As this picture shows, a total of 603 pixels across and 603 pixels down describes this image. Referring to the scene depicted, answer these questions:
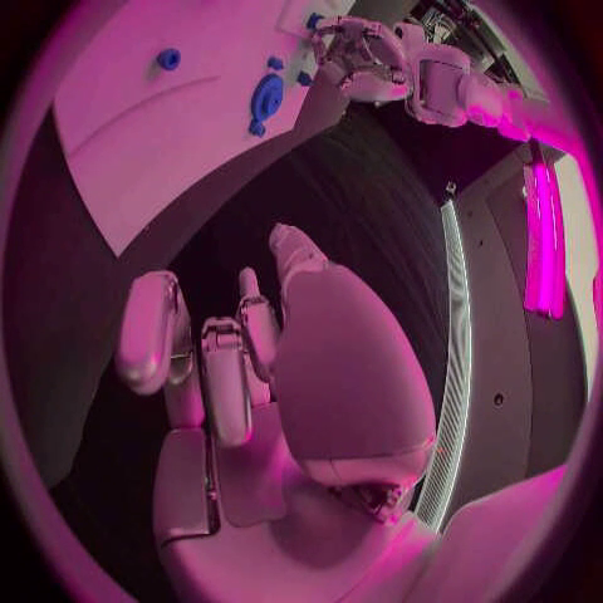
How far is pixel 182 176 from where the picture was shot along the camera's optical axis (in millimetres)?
155

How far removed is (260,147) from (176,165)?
0.197 meters

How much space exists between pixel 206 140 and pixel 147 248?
0.134 metres

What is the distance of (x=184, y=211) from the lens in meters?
0.204

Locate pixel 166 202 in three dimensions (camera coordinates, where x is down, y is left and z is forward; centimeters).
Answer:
(-9.4, 15.7, 15.5)

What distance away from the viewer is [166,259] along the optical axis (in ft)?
0.728

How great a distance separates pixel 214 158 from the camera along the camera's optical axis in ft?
0.606

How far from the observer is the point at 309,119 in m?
0.361

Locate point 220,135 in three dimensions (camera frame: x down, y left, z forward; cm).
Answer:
(-17.0, 9.8, 16.3)

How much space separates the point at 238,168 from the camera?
0.266 meters

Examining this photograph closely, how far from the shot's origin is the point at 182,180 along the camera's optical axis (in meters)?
0.159

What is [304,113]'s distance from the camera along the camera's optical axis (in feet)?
1.026

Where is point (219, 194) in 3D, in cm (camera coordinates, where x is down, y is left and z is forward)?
(-15.6, 14.1, 26.6)

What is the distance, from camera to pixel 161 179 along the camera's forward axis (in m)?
0.127

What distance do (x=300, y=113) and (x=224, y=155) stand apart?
0.235 m
